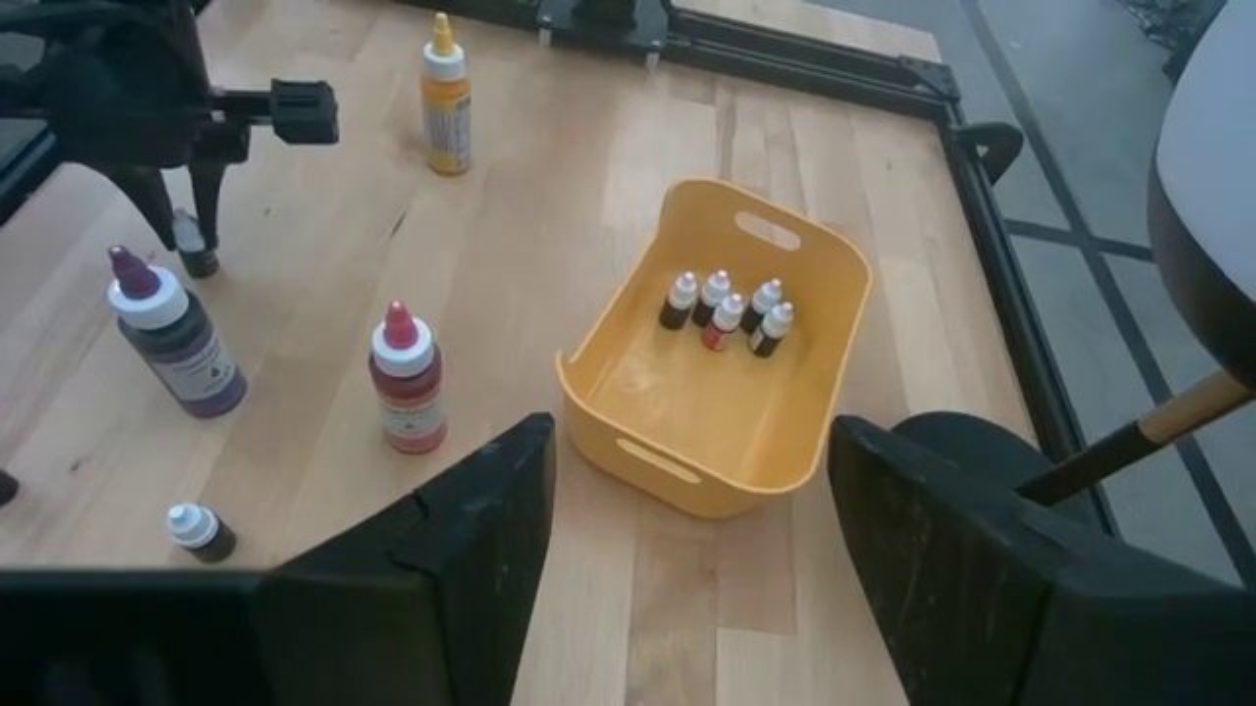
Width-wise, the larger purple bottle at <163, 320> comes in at 1.4 in.
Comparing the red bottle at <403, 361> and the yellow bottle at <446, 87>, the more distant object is the yellow bottle.
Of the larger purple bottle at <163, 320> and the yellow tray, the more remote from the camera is the yellow tray.
